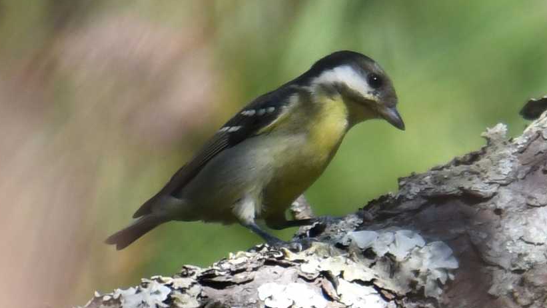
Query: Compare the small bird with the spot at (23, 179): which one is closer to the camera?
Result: the spot at (23, 179)
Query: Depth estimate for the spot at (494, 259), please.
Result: about 386 mm
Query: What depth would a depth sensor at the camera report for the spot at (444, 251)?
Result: about 388 mm
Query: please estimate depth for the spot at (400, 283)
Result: about 383 mm
